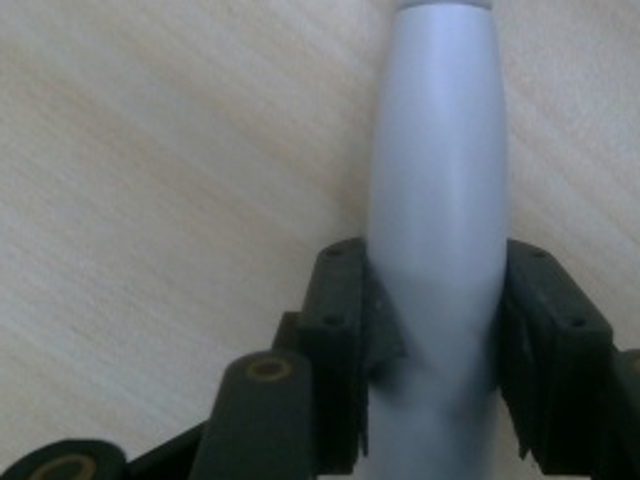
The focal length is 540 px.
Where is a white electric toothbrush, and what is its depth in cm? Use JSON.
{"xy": [436, 233], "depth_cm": 8.3}
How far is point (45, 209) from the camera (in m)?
0.113
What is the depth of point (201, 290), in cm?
11.7
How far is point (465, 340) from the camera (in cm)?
8.5
